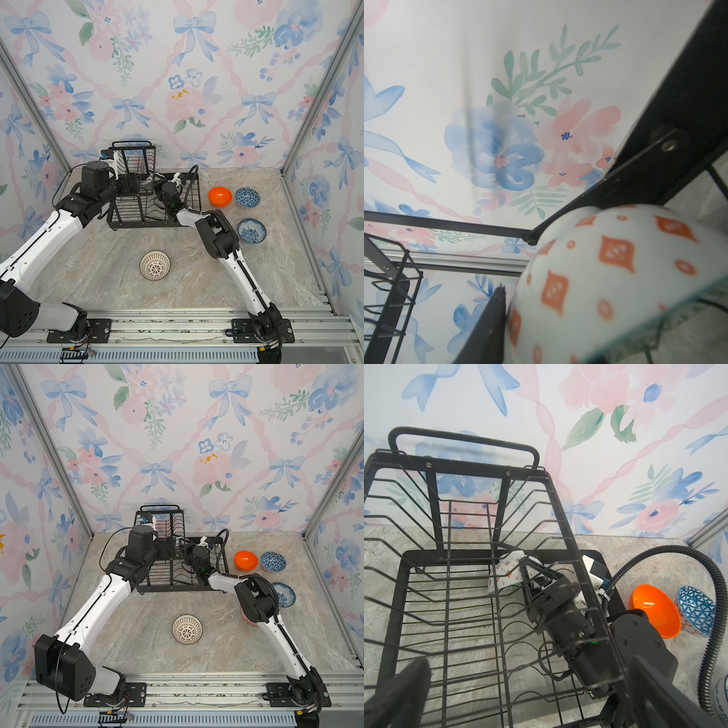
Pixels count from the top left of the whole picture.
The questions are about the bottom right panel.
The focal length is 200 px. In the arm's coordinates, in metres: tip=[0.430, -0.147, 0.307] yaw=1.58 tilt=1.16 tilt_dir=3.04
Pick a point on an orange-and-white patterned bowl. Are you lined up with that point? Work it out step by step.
Orange-and-white patterned bowl: at (506, 573)
Spot straight below the gripper: (482, 710)
Offset right in the picture ≈ 0.010 m
Offset up in the picture ≈ 0.164 m
Picture right, in the arm's axes = (cos(yaw), sin(yaw)) = (cos(1.58), sin(1.58)) = (-0.009, 1.000)
Picture up, in the arm's axes = (-sin(yaw), cos(yaw)) = (-1.000, -0.009)
Move = offset right × picture right + offset up × picture up = 0.010 × (-0.009, 1.000) + 0.164 × (-1.000, -0.009) = (-0.164, 0.009) m
New position = tip + move = (0.430, -0.147) + (-0.164, 0.009) = (0.266, -0.138) m
Length of the move = √((-0.164)² + 0.009²) = 0.164 m
Lined up (within 0.02 m)? 0.164 ≥ 0.02, so no
